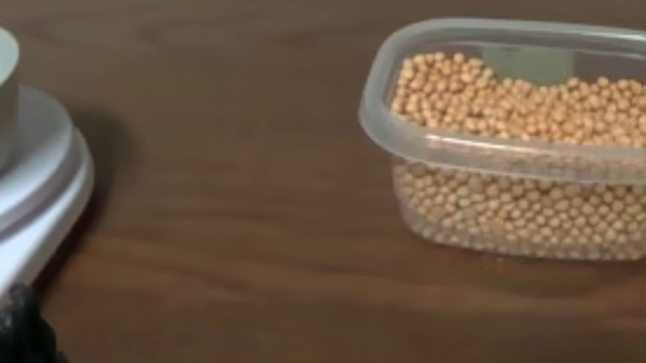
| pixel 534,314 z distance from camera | 31.7 centimeters |
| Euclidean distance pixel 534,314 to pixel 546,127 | 8.2 centimeters |
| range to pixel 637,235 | 31.8 centimeters |
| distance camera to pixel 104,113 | 46.7 centimeters |
